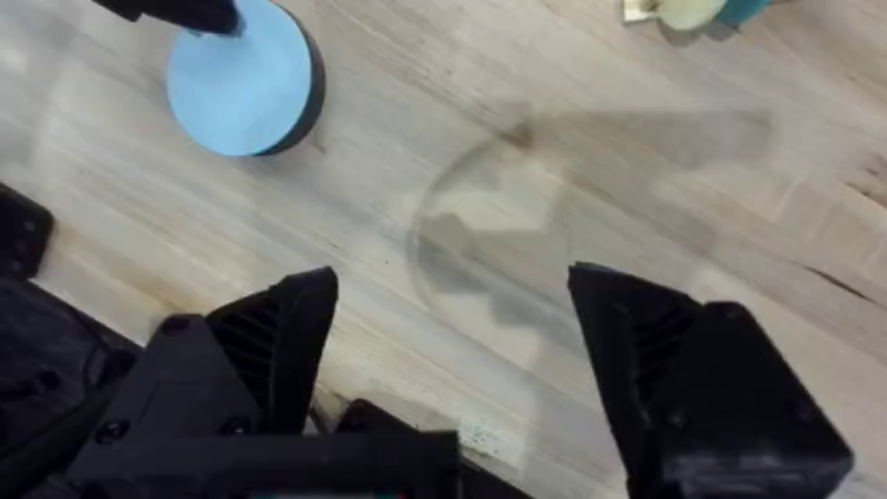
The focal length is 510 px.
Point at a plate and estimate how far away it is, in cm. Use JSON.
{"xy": [244, 85], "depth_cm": 36.7}
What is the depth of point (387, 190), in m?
0.39
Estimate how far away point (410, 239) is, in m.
0.40
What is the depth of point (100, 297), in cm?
44.4
